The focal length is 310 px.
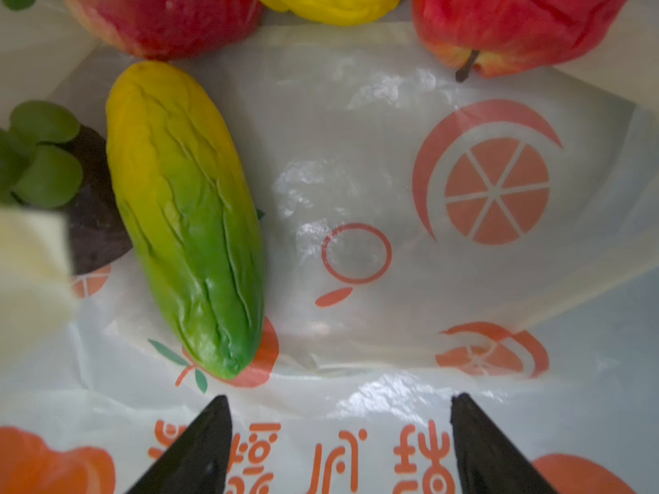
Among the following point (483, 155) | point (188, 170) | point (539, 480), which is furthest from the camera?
point (483, 155)

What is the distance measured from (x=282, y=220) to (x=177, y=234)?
52 mm

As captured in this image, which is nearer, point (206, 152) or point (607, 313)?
point (206, 152)

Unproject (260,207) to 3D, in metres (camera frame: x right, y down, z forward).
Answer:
(-0.034, -0.019, 0.159)

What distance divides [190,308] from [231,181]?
0.048 m

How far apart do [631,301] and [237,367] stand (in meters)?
0.177

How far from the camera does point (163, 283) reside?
0.122 m

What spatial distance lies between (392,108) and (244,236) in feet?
0.277

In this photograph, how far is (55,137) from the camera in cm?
11.9

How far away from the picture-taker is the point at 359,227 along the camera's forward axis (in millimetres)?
152

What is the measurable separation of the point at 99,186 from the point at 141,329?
0.285 feet

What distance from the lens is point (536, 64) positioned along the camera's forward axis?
9.6 centimetres

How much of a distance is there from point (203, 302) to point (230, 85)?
96 mm

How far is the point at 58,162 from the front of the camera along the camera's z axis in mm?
117

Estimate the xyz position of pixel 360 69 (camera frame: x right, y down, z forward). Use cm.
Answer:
(1.4, -7.5, 13.8)

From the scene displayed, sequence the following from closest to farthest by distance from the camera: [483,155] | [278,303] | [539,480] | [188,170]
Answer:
[539,480] < [188,170] < [483,155] < [278,303]

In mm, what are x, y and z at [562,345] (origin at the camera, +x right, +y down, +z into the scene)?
(112, 44, 147)

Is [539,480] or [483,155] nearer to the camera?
[539,480]

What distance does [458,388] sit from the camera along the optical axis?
0.519ft

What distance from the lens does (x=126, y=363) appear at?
185 millimetres

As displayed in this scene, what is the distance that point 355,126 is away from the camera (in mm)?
143

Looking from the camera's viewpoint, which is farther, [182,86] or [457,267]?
[457,267]

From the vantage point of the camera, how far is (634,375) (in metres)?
0.143
